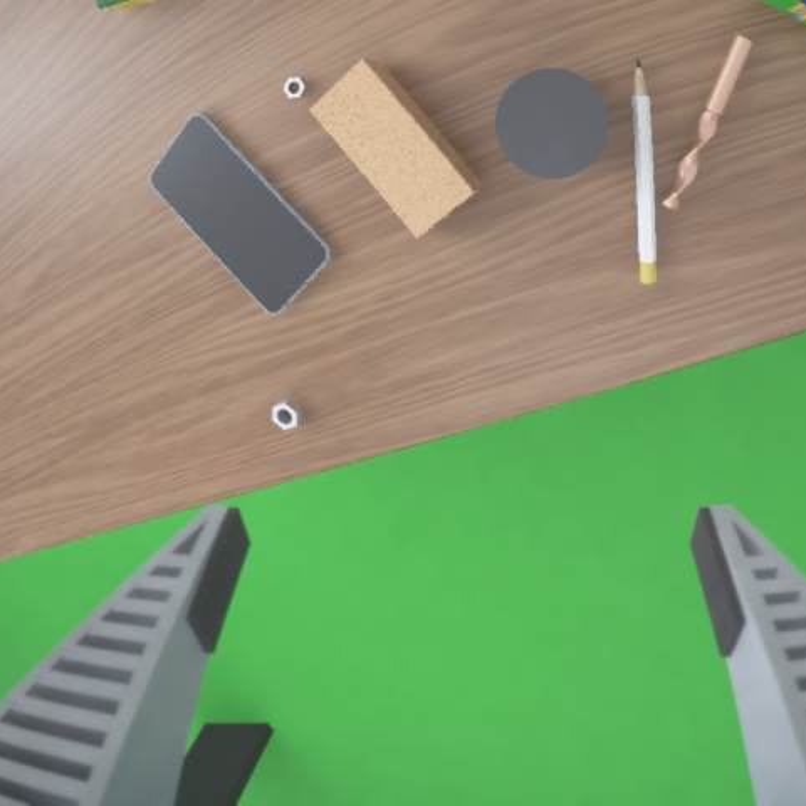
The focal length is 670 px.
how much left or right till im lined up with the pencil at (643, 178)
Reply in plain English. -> Measured left/right from the fingertips, the pencil at (643, 178) sits 3.6 inches to the right.
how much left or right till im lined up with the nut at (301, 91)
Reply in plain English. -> Measured left/right from the fingertips, the nut at (301, 91) sits 4.5 inches to the left.
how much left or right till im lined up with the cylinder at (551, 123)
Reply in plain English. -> Measured left/right from the fingertips, the cylinder at (551, 123) sits 1.3 inches to the right.
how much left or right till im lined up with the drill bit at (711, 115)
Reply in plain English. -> Measured left/right from the fingertips, the drill bit at (711, 115) sits 5.1 inches to the right.
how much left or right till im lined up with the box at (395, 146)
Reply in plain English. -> Measured left/right from the fingertips, the box at (395, 146) sits 2.0 inches to the left.
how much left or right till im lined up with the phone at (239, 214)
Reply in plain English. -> Measured left/right from the fingertips, the phone at (239, 214) sits 6.5 inches to the left.
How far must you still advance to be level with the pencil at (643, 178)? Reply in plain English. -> Projected onto the approach axis, the distance from the fingertips to the pencil at (643, 178) comes to 10.9 inches.
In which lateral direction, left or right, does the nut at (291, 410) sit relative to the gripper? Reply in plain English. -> From the hand's current position, the nut at (291, 410) is to the left.
